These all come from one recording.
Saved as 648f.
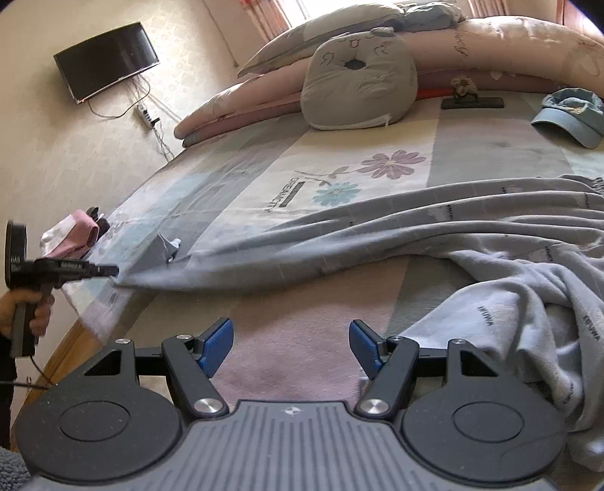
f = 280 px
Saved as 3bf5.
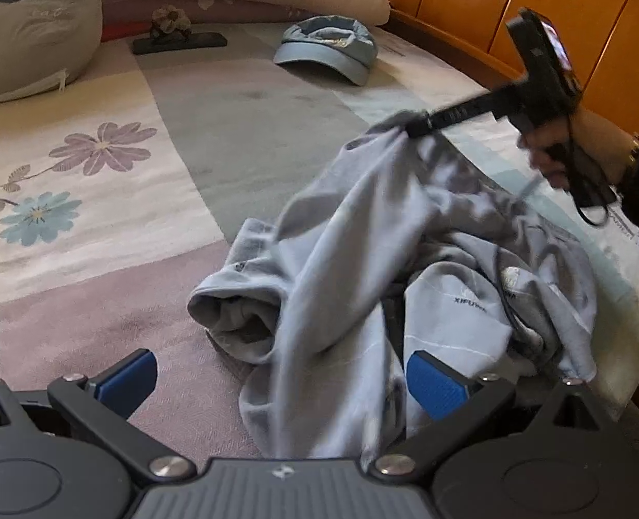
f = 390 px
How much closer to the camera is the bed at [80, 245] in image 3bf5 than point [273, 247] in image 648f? 3.9 in
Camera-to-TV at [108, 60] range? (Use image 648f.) About 45.7 in
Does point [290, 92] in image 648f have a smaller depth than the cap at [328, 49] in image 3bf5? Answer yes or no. No
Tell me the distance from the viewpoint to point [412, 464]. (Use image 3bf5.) About 2.5 in
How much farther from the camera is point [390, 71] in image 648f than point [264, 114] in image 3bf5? 3.9 in
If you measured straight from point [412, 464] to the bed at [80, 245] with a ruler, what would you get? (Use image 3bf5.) About 10.2 in
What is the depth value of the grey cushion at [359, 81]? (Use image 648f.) About 21.8 in
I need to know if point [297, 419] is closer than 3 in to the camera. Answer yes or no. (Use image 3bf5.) No
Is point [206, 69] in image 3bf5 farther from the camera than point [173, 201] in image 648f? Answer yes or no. No
